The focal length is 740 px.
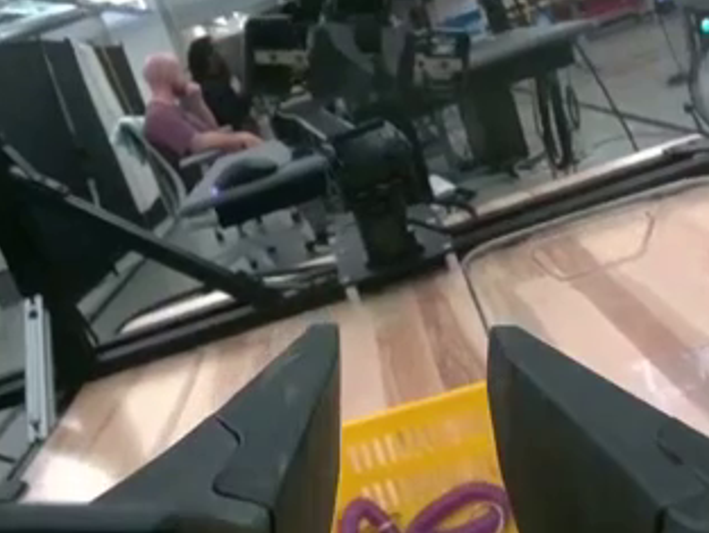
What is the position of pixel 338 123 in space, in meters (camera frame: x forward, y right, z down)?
(0.763, -0.017, -0.149)

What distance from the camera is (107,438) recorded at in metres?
0.641

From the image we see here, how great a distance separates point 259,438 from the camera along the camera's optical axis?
0.233ft

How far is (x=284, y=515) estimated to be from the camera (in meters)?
0.064

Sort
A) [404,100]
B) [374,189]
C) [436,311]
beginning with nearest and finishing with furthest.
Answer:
[404,100], [436,311], [374,189]

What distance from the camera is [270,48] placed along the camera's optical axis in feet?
1.890

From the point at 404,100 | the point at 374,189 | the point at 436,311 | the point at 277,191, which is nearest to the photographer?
the point at 404,100

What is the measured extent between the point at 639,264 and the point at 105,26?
4222 mm

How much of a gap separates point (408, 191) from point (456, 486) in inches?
16.89

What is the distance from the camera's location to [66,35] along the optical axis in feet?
13.833

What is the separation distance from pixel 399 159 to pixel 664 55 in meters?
4.103

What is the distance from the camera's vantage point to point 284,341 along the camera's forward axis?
722mm

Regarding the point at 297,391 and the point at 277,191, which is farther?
the point at 277,191

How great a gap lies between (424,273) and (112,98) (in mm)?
4058

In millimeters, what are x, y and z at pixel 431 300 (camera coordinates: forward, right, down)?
(692, 72, 31)

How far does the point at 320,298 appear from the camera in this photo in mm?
772

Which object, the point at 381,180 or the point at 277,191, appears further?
the point at 277,191

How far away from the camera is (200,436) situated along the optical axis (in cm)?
7.2

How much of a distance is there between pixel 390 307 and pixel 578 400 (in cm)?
63.3

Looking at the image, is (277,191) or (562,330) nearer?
(562,330)

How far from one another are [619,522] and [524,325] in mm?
530

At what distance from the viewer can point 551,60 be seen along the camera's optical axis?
1.240 m

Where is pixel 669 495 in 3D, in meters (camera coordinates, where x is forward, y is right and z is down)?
(0.061, 0.026, 0.019)
